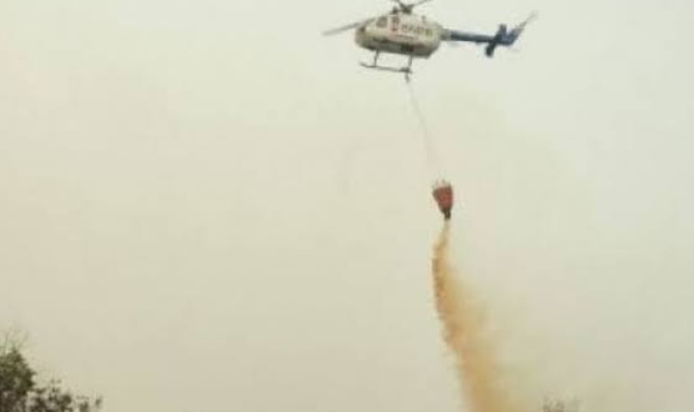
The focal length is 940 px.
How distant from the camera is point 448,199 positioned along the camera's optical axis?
53.5 metres

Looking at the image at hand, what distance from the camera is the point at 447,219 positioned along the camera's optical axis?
53.1 metres

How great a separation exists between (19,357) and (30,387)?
1.80 metres

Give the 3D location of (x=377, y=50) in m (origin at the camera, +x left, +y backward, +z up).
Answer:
(-1.82, -56.01, 9.26)

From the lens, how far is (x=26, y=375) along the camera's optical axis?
2047 inches

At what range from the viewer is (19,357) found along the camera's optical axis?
5191 cm

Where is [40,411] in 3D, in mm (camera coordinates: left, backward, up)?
(17189, -52207, -11524)

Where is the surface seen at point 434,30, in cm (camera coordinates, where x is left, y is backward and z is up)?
(-531, -5699, 1060)

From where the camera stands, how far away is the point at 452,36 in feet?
194

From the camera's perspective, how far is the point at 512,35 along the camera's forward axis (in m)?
60.1

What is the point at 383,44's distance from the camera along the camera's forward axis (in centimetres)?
5543

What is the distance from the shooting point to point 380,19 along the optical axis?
2166 inches

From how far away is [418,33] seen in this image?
56.2 meters
